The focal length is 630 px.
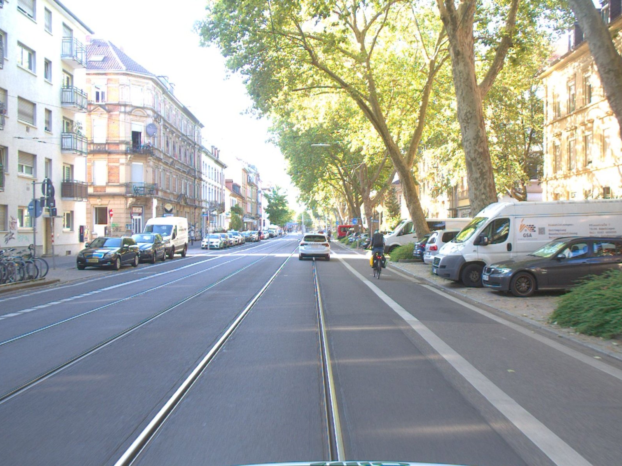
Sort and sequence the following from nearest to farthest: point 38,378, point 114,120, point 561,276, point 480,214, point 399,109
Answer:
point 38,378
point 561,276
point 480,214
point 399,109
point 114,120

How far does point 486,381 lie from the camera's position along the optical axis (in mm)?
6820

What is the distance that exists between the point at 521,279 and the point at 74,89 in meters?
33.3

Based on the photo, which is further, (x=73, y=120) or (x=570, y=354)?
(x=73, y=120)

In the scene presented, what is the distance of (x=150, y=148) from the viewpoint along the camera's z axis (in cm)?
5802

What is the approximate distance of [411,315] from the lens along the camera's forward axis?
38.6ft

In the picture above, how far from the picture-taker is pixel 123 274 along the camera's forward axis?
85.8ft

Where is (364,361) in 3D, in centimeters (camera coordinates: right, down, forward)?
(64, 146, 747)

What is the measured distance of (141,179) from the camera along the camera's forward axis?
58.3 metres

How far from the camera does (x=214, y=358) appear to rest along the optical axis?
7.88 meters

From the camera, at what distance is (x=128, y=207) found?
57.1 m

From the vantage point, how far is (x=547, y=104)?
4457 centimetres

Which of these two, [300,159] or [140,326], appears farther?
[300,159]

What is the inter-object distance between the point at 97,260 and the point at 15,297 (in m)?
10.2

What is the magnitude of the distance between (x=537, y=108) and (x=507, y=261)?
3530 cm

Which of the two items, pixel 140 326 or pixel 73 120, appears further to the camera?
pixel 73 120

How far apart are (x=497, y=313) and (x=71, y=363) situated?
27.5ft

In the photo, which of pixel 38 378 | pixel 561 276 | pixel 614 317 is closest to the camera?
pixel 38 378

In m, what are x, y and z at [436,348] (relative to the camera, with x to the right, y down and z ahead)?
(1.67, 1.47, 8.32)

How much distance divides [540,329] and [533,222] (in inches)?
325

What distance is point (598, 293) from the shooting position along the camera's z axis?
10.3 m

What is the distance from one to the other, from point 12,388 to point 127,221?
52489 millimetres

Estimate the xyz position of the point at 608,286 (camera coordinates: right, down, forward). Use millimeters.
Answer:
(4909, 847, 10236)
